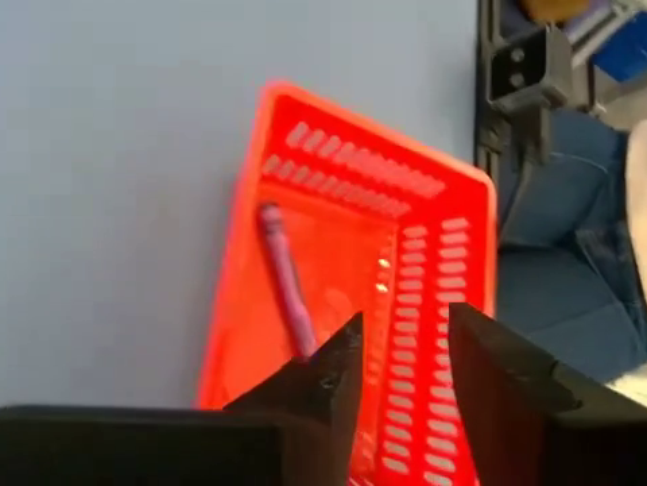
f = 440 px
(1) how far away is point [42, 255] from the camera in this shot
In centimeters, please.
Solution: 15.9
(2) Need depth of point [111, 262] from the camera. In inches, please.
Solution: 6.6
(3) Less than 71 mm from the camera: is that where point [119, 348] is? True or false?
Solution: False.
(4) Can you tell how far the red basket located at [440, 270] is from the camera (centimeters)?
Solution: 20.4
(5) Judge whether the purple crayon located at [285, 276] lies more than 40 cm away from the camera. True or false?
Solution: False.
